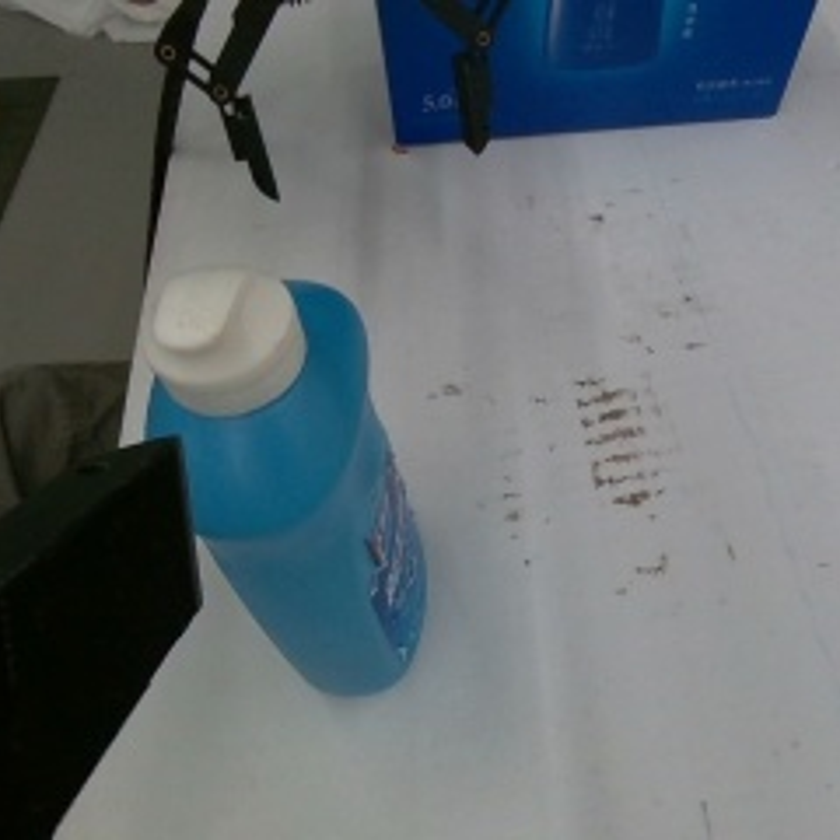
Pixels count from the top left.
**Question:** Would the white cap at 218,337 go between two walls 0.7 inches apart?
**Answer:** No.

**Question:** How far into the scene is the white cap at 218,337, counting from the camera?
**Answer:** About 6 inches.

